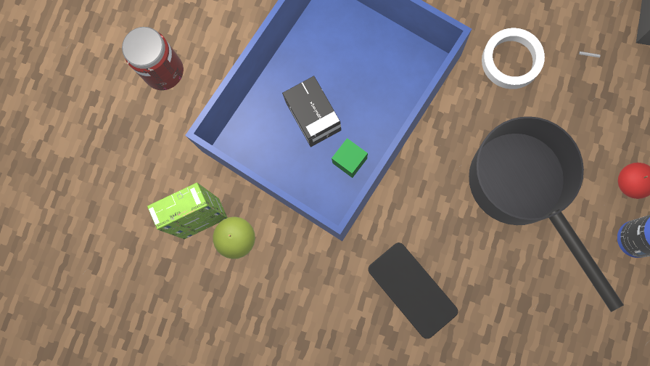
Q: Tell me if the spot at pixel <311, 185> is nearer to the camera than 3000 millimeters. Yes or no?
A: Yes.
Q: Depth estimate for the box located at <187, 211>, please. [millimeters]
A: Around 1029 millimeters.
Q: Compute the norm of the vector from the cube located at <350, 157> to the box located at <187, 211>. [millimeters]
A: Around 293 millimeters.
